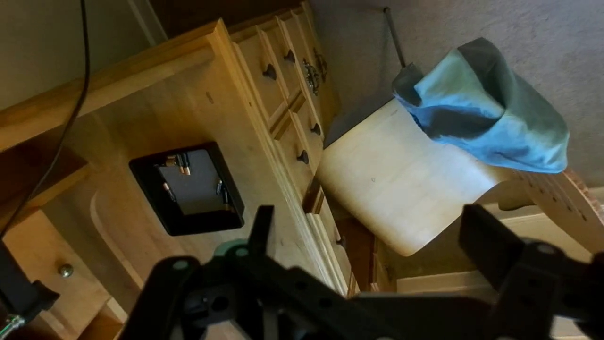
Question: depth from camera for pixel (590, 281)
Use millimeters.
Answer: 110

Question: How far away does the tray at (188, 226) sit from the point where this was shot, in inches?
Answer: 27.3

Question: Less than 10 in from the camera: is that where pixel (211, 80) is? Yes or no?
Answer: No

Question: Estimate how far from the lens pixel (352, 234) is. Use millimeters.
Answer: 1127

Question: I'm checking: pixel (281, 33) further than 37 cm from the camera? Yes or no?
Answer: Yes

